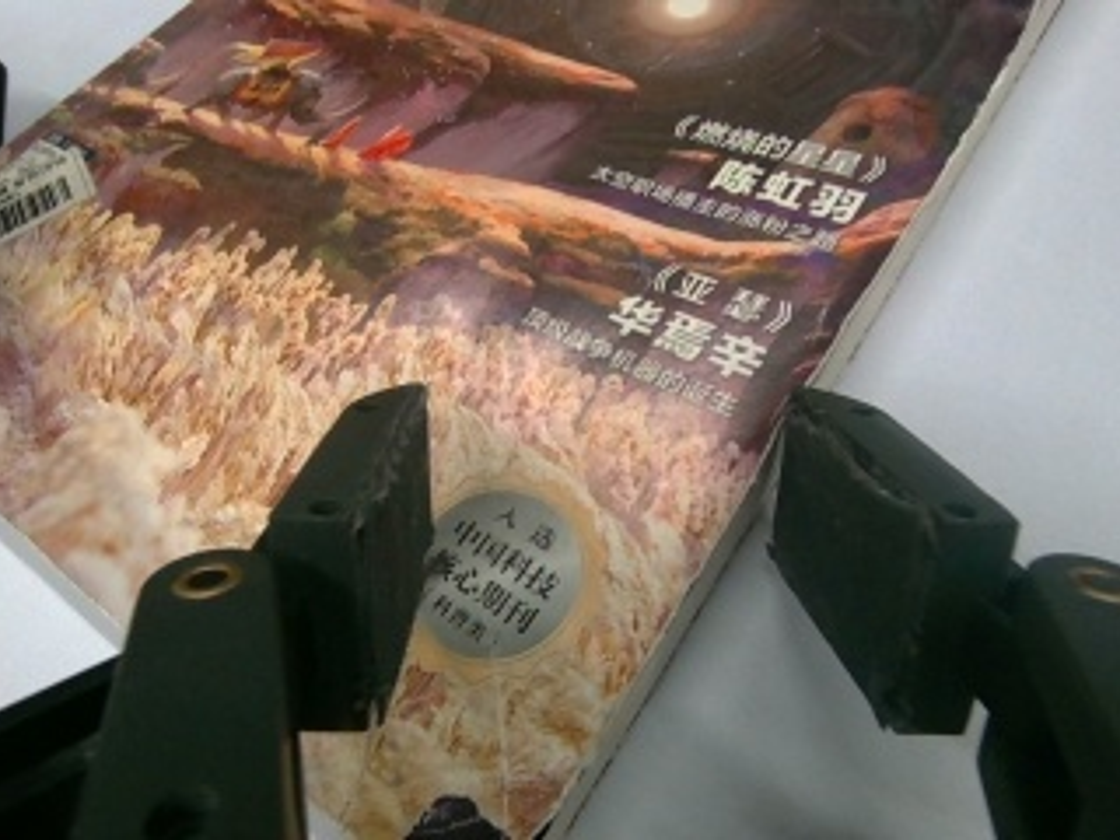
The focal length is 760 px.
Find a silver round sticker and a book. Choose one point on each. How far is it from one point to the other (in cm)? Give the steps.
Silver round sticker: at (505, 551), depth: about 10.0 cm
Book: at (558, 208), depth: about 13.2 cm
Offset across the image: about 5.4 cm
Depth offset = 13.2 - 10.0 = 3.2 cm
Distance = sqrt(offset across the image^2 + depth offset^2) = sqrt(5.4^2 + 3.2^2) = 6.3 cm
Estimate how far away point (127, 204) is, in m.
0.153
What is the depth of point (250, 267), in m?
0.134
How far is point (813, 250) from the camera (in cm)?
10.5
